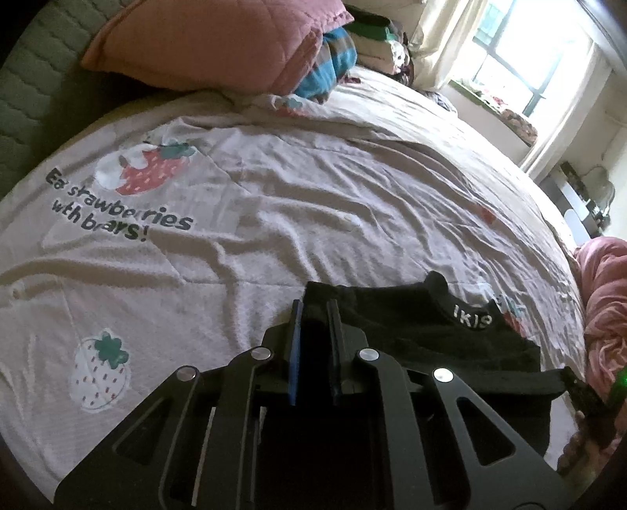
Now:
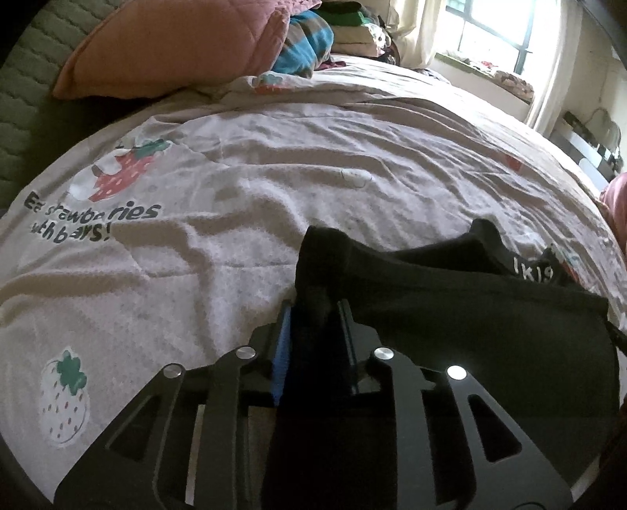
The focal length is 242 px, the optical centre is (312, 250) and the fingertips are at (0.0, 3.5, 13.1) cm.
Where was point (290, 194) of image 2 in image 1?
[296, 229]
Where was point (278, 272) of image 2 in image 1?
[281, 290]
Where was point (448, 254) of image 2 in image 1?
[402, 297]
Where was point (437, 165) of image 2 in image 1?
[415, 215]
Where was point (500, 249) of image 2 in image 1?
[445, 296]
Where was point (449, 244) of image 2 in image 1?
[403, 288]
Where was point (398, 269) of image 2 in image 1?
[363, 303]
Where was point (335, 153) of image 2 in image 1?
[335, 197]
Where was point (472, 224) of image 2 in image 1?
[428, 273]
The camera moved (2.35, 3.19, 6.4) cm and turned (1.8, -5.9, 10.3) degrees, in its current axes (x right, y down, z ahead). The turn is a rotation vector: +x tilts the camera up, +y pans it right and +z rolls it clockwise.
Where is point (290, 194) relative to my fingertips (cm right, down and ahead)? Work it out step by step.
Same point in image 1: (296, 229)
Lens distortion: small
Without the rotation = (296, 229) rotated by (-1.8, 5.9, -10.3) degrees = (318, 238)
Shift in y = 238 - 194 = 44 px
Pixels from centre = 238 - 250 = -12 px
Depth = (focal length * move down - pixels from centre * move ahead) / shift = (242 * 3.19 - (-12) * 6.4) / 44 = (771.98 - (-76.8)) / 44 = 848.78 / 44 = 19.3 cm
Right of the camera = (x - centre x) * depth / focal length = (290 - 312) * 19.3 / 242 = -1.8 cm
Down from the camera = (y - centre y) * depth / focal length = (194 - 250) * 19.3 / 242 = -4.5 cm
Offset = (right, down, depth) - fingertips = (-1.8, -4.5, 19.3) - (0.0, 3.5, 13.1) = (-1.8, -8.0, 6.2) cm
Would the fingertips close on that exact spot? no
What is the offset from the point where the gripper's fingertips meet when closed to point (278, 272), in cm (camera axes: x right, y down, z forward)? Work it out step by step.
Same point in image 1: (281, 290)
Lens distortion: small
Without the rotation = (281, 290) rotated by (-1.8, 5.9, -10.3) degrees = (314, 300)
Shift in x = 314 - 278 = 36 px
Pixels from centre = 314 - 312 = 2 px
Depth = (focal length * move right - pixels from centre * move ahead) / shift = (242 * 2.35 - 2 * 6.4) / 36 = (568.7 - 12.8) / 36 = 555.9 / 36 = 15.4 cm
Right of the camera = (x - centre x) * depth / focal length = (278 - 312) * 15.4 / 242 = -2.2 cm
Down from the camera = (y - centre y) * depth / focal length = (272 - 250) * 15.4 / 242 = 1.4 cm
Offset = (right, down, depth) - fingertips = (-2.2, 1.4, 15.4) - (0.0, 3.5, 13.1) = (-2.2, -2.1, 2.3) cm
Would the fingertips close on that exact spot? no
